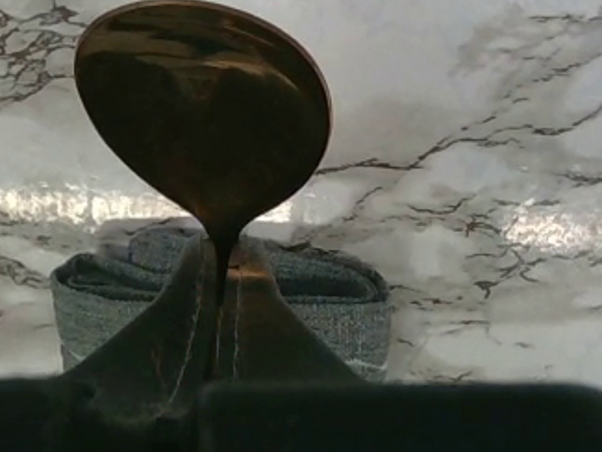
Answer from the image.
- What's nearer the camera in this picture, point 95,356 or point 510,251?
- point 95,356
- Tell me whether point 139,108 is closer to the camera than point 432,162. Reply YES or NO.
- YES
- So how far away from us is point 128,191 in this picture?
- 21.7 centimeters
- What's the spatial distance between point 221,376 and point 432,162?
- 13.2 centimeters
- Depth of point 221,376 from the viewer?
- 8.3 centimeters
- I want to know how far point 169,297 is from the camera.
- 11.1 centimeters
